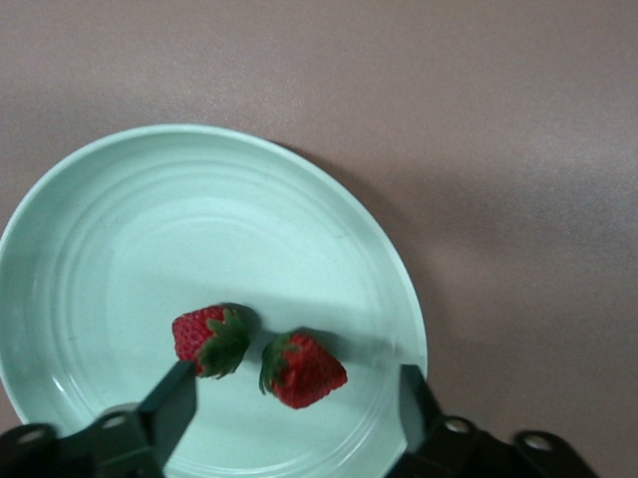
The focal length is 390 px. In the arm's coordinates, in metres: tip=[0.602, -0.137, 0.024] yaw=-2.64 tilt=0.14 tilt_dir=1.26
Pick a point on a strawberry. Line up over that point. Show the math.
Strawberry: pixel (300, 373)
Spot straight below the gripper: (297, 389)
Offset right in the picture ≈ 0.001 m
Offset up in the picture ≈ 0.005 m
Picture right, in the arm's axes = (cos(yaw), sin(yaw)) = (cos(-2.64), sin(-2.64)) = (-0.877, -0.481)
Picture up, in the arm's axes = (-sin(yaw), cos(yaw)) = (0.481, -0.877)
Move = offset right * picture right + offset up * picture up = 0.001 * (-0.877, -0.481) + 0.005 * (0.481, -0.877) = (0.002, -0.005) m
New position = tip + move = (0.602, -0.137) + (0.002, -0.005) = (0.604, -0.142) m
Length of the move = sqrt(0.002^2 + (-0.005)^2) = 0.005 m
Lined up before the move (within 0.02 m)? 0.005 < 0.02, so yes
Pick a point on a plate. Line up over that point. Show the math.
Plate: pixel (162, 221)
Spot straight below the gripper: (297, 389)
Offset right in the picture ≈ -0.066 m
Offset up in the picture ≈ 0.069 m
Picture right, in the arm's axes = (cos(yaw), sin(yaw)) = (cos(-2.64), sin(-2.64)) = (-0.877, -0.481)
Picture up, in the arm's axes = (-sin(yaw), cos(yaw)) = (0.481, -0.877)
Move = offset right * picture right + offset up * picture up = -0.066 * (-0.877, -0.481) + 0.069 * (0.481, -0.877) = (0.091, -0.029) m
New position = tip + move = (0.602, -0.137) + (0.091, -0.029) = (0.693, -0.166) m
Length of the move = sqrt(0.091^2 + (-0.029)^2) = 0.096 m
Lined up before the move (within 0.02 m)? 0.096 >= 0.02, so no
